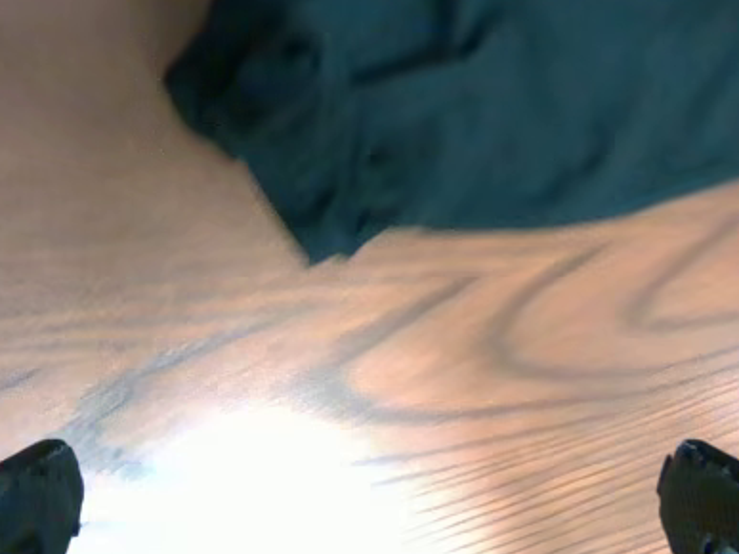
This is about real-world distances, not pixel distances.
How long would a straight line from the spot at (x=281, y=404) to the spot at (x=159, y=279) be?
About 82 mm.
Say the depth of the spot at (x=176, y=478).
The camera is 285 mm from the spot at (x=176, y=478).
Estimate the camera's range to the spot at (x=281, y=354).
Roughly 303 mm.
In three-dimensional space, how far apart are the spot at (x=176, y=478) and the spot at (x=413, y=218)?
They're about 168 mm apart.
